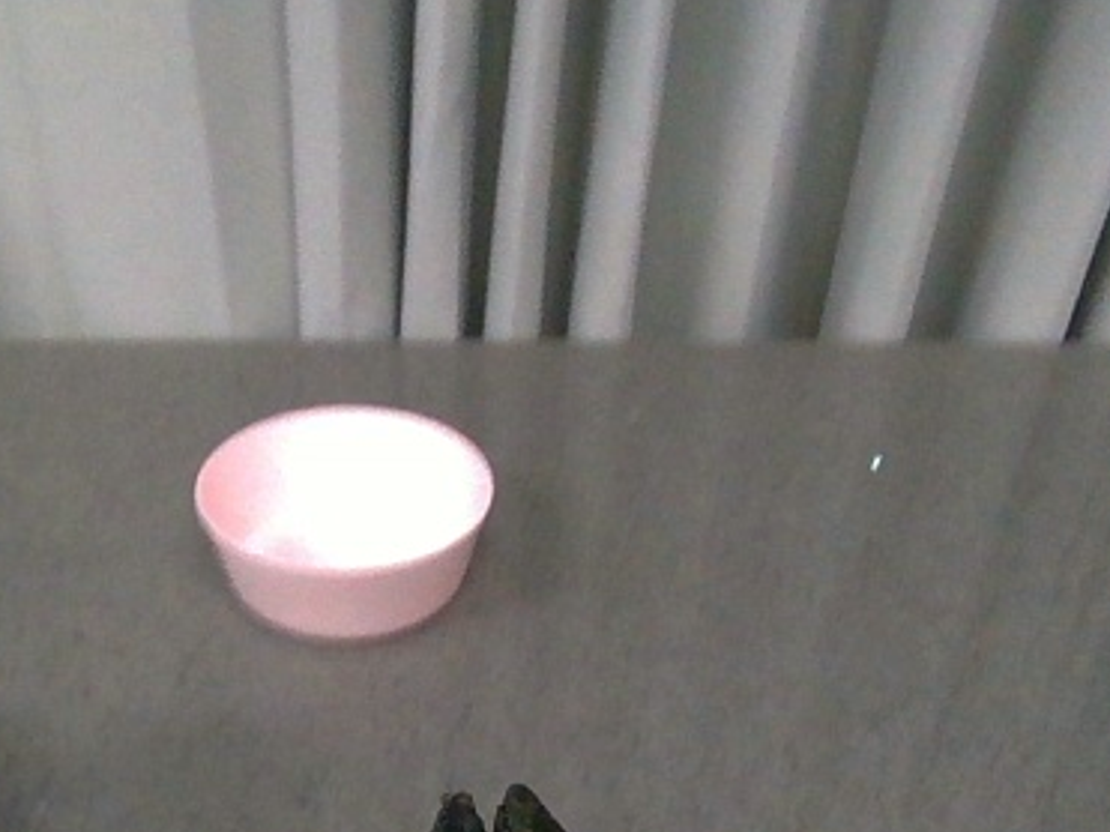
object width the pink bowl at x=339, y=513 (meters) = 0.113
